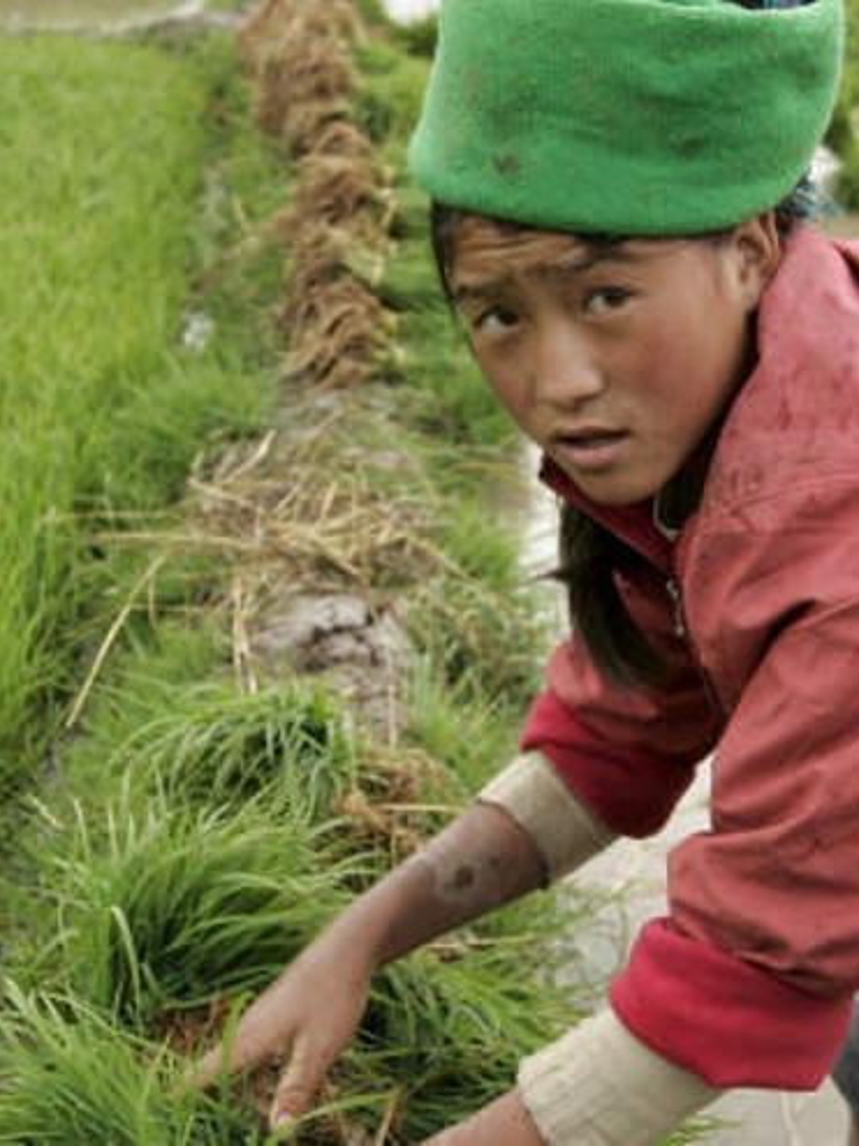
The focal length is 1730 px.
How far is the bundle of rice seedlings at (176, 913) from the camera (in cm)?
204.3
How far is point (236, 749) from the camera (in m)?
2.361
